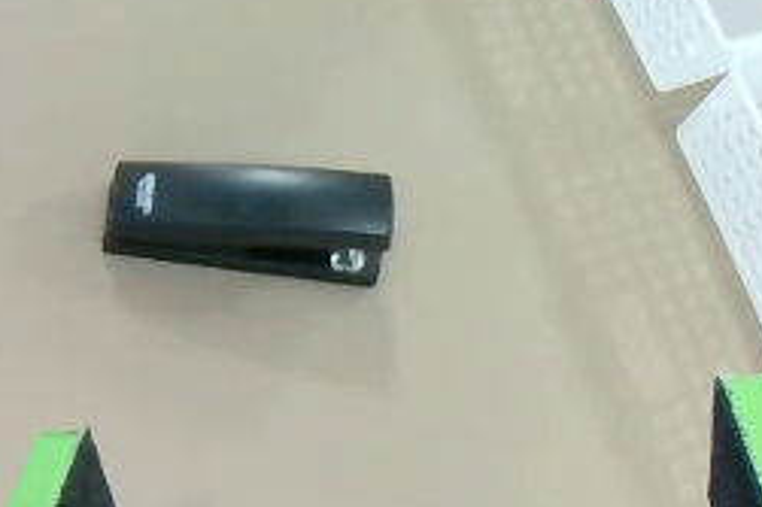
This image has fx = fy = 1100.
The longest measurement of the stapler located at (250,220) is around 113 millimeters.
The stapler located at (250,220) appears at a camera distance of 427 millimeters.
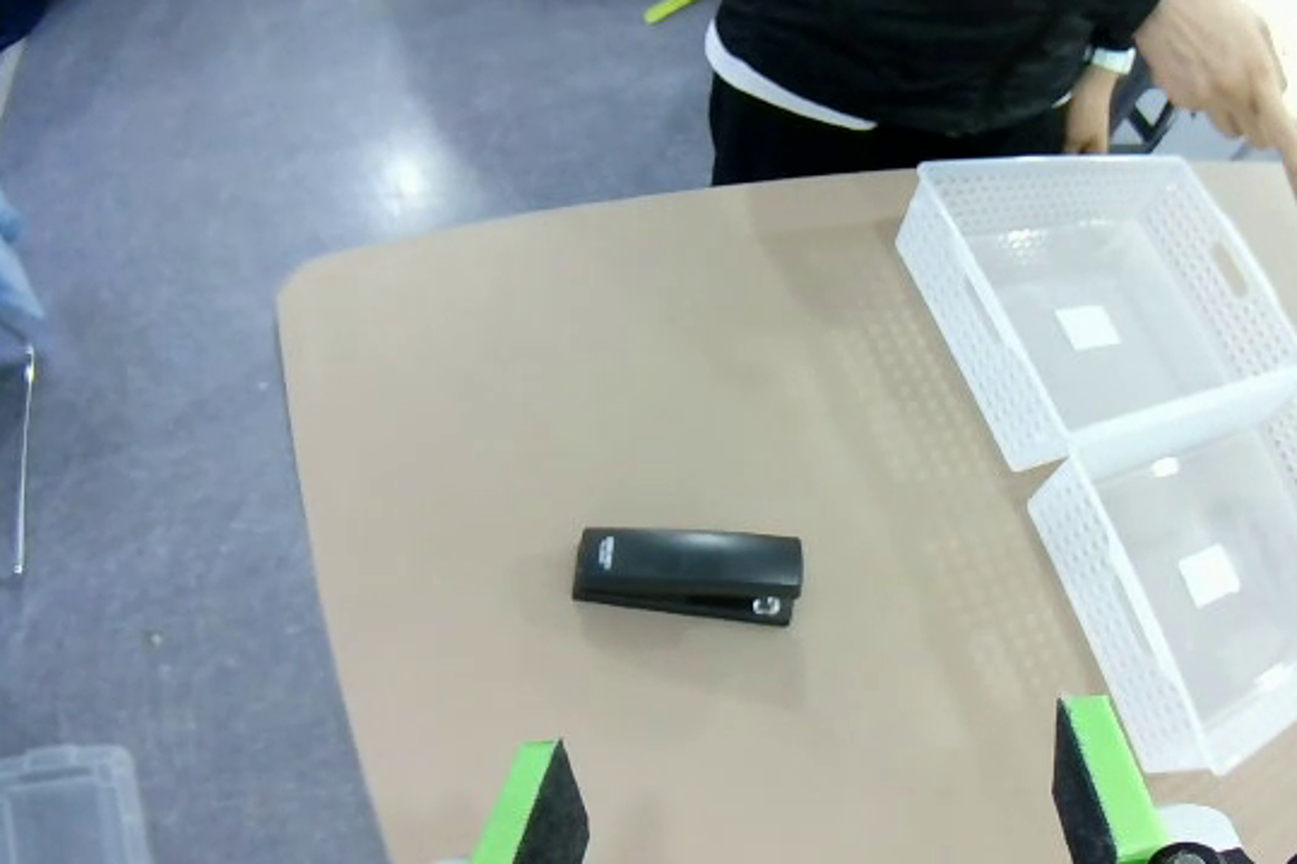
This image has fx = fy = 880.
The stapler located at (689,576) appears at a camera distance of 427 millimeters.
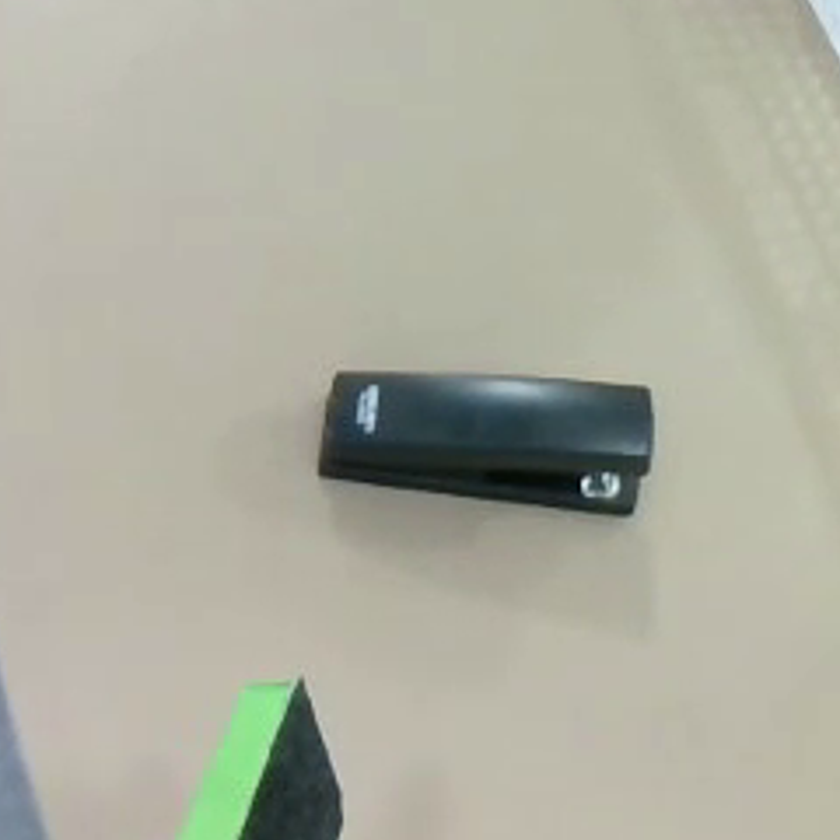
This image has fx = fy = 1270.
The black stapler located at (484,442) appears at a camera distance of 427 millimeters.
